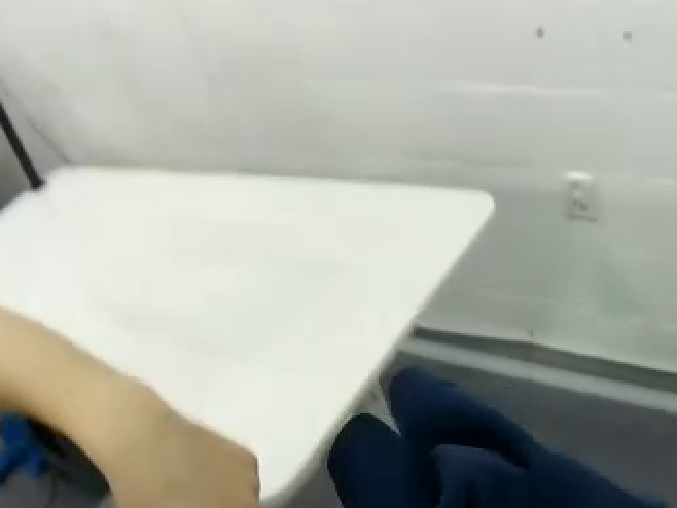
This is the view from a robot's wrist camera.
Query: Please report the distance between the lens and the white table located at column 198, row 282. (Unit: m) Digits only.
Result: 1.13
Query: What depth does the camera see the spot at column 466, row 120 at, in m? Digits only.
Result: 1.62
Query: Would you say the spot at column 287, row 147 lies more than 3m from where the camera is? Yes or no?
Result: No
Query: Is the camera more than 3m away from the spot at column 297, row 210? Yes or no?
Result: No
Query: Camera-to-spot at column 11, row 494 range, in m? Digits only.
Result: 2.18
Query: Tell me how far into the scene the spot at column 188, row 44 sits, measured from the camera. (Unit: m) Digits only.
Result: 1.94
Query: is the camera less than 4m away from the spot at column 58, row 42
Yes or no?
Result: Yes
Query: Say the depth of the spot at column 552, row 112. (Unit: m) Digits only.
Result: 1.48
